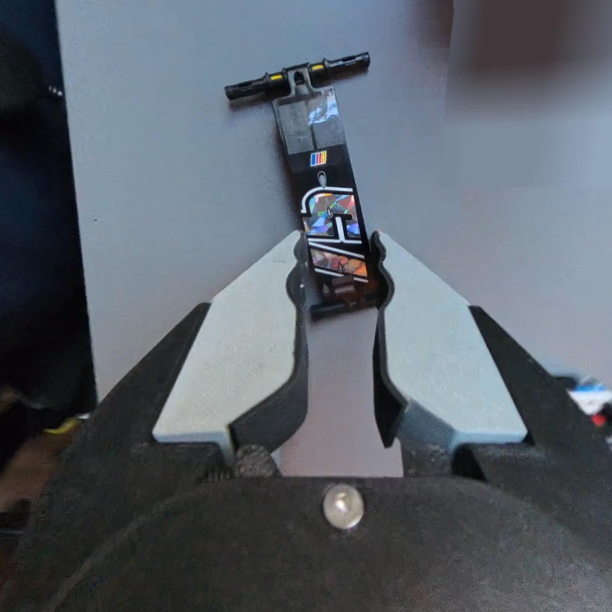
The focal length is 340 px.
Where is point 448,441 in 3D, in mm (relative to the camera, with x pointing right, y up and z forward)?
(27, -24, 64)

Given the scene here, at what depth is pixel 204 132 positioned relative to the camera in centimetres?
13.7

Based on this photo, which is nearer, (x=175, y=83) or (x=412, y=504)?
(x=412, y=504)

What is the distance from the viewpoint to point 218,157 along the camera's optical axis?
14.1cm

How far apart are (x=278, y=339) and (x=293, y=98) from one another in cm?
9.4

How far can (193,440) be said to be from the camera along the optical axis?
68 millimetres

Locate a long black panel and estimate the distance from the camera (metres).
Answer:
(324, 169), 0.128 metres

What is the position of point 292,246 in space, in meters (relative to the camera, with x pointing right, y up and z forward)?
(-0.004, 0.022, 0.120)

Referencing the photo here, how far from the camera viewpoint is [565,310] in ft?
0.514

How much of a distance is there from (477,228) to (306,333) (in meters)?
0.094

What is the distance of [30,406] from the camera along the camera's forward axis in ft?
0.934

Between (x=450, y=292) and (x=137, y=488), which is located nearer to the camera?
(x=137, y=488)

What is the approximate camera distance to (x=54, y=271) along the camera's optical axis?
0.655ft

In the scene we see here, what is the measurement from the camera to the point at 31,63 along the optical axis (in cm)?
14.5

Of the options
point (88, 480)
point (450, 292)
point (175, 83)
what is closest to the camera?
point (88, 480)

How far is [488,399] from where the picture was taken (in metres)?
0.069

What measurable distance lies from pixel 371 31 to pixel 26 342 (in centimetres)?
28.1

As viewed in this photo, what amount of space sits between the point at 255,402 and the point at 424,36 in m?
0.141
